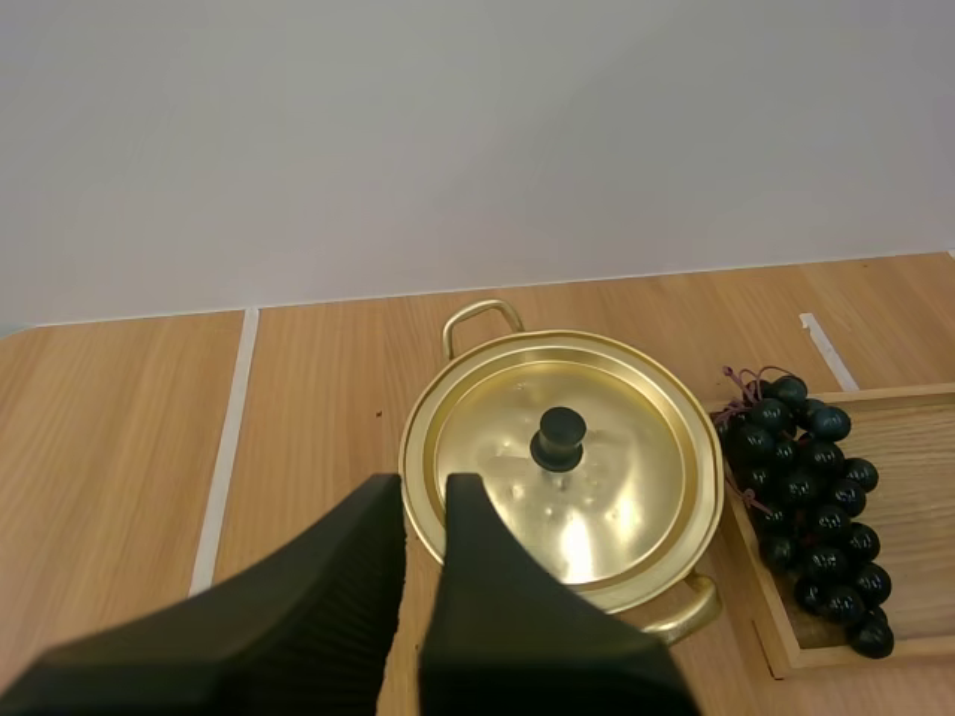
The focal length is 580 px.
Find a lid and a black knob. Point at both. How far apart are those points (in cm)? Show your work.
Lid: at (591, 446), depth ≈ 31.2 cm
Black knob: at (555, 443), depth ≈ 28.7 cm
Difference across the image ≈ 2.3 cm
Depth difference = 31.2 - 28.7 = 2.5 cm
Straight-line distance = sqrt(difference across the image^2 + depth difference^2) = sqrt(2.3^2 + 2.5^2) = 3.4 cm
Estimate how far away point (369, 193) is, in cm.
41.4
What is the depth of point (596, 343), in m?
0.361
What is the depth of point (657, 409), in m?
0.333
